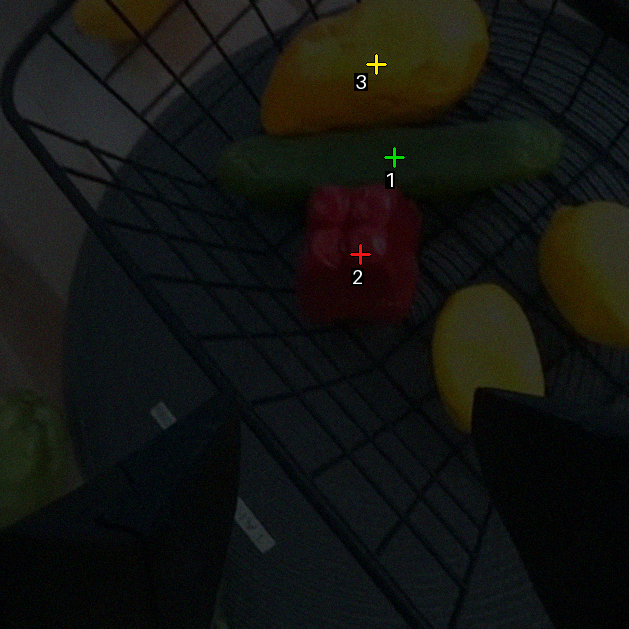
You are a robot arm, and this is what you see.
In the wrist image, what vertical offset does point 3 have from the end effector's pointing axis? I'd say 7.3 cm up.
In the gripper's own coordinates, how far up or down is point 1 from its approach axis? It's 3.2 cm up.
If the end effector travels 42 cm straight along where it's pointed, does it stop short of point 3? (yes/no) No
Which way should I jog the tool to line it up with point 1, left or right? From what I can see, right.
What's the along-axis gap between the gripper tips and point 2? Close to 13.1 cm.
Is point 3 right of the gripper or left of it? I'm going with right.
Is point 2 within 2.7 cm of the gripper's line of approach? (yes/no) Yes
